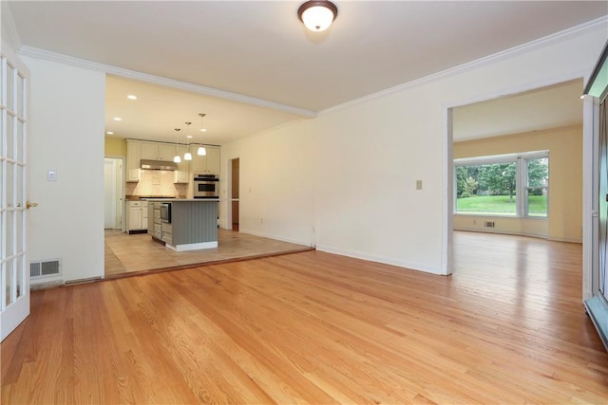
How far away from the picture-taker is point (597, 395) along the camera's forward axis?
4.76 feet

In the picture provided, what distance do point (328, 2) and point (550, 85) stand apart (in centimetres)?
234

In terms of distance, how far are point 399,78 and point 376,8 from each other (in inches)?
62.9

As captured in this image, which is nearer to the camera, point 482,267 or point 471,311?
point 471,311

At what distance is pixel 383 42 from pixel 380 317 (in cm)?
258

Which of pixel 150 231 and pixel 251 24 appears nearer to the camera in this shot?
pixel 251 24

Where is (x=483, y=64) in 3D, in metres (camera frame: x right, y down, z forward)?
(2.00, -1.55, 3.29)

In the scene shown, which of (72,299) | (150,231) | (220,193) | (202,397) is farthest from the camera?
(220,193)

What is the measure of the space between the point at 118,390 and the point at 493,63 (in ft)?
14.0

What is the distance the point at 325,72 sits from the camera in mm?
3633

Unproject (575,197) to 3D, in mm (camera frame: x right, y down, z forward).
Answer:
(5943, -104, 6453)

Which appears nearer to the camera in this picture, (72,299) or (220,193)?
(72,299)

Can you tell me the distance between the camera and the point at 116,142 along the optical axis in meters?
7.68

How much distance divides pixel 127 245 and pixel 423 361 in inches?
228

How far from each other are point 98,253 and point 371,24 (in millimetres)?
3732

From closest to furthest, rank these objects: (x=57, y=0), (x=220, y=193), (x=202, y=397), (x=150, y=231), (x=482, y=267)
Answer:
(x=202, y=397)
(x=57, y=0)
(x=482, y=267)
(x=150, y=231)
(x=220, y=193)

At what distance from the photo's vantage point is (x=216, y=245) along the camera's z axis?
555 cm

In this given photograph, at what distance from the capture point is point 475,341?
6.53ft

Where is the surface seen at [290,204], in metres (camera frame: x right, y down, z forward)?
(-0.29, 0.04, 6.24)

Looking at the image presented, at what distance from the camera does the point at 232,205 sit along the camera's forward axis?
8.91 meters

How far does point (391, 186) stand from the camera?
425 cm

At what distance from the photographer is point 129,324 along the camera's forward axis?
2.22 m

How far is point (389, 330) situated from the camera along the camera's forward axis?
2.16 m
